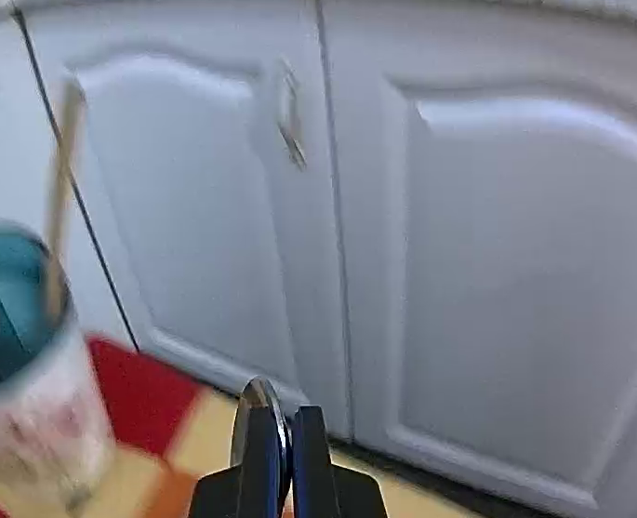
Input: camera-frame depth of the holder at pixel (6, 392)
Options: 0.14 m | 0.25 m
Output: 0.25 m
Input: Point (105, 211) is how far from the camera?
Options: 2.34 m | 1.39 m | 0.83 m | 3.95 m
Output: 0.83 m
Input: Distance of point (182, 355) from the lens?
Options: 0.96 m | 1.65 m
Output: 0.96 m
